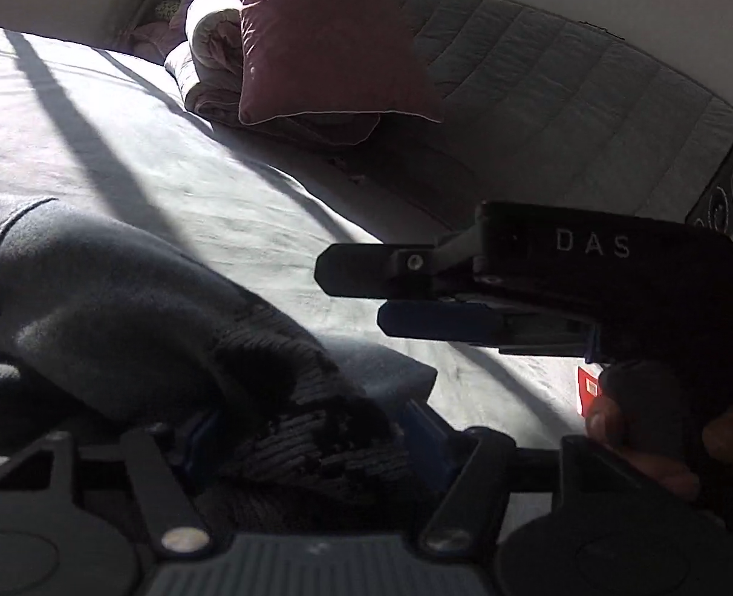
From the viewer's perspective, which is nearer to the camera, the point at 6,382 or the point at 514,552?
the point at 514,552

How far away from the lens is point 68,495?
0.203 ft

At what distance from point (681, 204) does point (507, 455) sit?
836mm

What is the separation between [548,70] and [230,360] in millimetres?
1031

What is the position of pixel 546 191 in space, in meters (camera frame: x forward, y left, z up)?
(0.827, -0.358, 0.207)

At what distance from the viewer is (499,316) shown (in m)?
0.182

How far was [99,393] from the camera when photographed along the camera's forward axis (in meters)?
0.128

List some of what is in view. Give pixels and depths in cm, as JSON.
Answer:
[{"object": "bed sheet", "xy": [19, 116], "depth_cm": 39.3}, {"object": "quilted headboard", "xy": [533, 75], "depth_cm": 90.3}, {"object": "rolled duvet", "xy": [213, 51], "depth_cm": 80.9}]

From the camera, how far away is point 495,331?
184mm

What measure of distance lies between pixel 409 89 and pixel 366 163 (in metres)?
0.252

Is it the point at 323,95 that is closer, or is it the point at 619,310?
the point at 619,310

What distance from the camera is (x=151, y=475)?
0.074 m

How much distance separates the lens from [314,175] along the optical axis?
78.5 centimetres

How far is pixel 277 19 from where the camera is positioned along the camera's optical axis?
720 mm

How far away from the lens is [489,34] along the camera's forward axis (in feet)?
3.264

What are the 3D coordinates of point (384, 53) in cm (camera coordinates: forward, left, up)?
(78.4, -4.5, 47.0)

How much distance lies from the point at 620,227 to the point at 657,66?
0.997 meters

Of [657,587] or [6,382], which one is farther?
[6,382]
